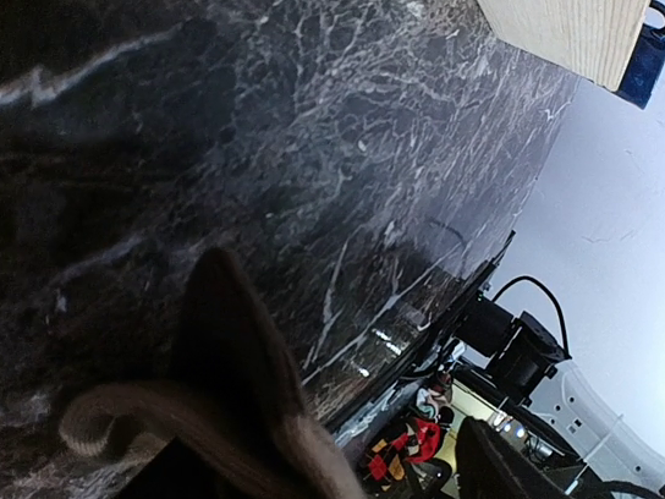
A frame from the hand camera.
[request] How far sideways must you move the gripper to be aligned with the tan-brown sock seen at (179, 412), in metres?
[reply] 0.032 left
